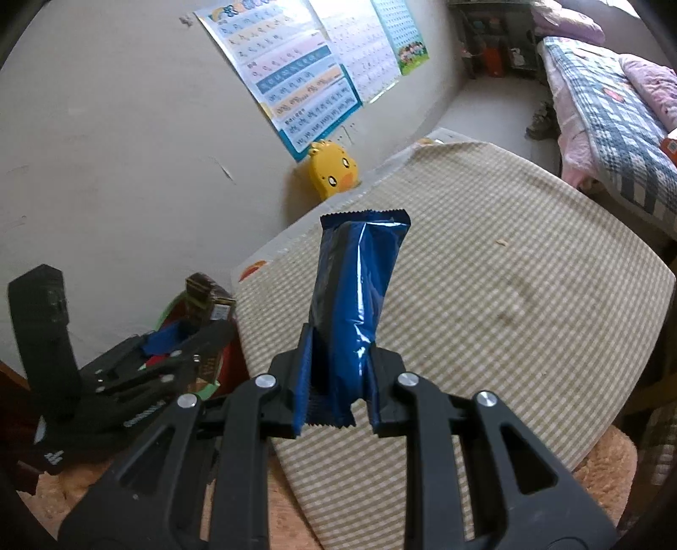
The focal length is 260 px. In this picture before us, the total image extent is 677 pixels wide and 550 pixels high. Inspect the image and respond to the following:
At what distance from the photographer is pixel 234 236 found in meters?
0.678

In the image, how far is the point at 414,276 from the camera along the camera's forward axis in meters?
0.305

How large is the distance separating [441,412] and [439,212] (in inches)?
12.90

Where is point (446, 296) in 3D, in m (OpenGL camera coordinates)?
(0.123, -0.035, -0.271)

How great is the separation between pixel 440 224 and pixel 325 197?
1.626 ft

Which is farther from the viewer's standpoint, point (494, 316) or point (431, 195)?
point (431, 195)

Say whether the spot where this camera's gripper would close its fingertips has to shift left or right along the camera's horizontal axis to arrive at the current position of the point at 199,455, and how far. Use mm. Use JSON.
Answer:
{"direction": "left", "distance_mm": 40}

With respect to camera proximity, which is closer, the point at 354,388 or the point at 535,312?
the point at 354,388

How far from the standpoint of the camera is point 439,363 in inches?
9.20

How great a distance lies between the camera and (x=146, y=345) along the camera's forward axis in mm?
160

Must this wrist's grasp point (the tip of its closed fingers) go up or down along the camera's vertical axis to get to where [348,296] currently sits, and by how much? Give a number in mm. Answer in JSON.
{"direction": "up", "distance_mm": 23}

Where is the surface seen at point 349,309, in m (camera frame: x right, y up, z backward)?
(0.005, -0.018, -0.108)

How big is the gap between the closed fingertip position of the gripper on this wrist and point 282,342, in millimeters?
221

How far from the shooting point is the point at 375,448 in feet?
0.680

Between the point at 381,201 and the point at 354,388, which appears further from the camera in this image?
the point at 381,201

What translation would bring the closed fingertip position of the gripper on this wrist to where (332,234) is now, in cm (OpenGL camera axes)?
(-0.3, 5.4, -1.6)

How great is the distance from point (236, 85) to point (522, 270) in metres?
0.729

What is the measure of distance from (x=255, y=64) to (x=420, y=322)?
739mm

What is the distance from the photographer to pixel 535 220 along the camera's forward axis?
10.47 inches

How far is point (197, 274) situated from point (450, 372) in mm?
243

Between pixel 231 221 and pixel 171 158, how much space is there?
0.788 ft

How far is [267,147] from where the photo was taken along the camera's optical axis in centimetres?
66.4

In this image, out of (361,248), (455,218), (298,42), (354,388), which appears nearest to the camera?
(354,388)

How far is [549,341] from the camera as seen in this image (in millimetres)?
188

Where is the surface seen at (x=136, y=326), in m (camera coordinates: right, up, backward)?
(-0.520, -0.159, -0.519)

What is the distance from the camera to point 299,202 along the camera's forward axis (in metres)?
0.805

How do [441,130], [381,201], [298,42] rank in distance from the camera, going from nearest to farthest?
1. [381,201]
2. [441,130]
3. [298,42]
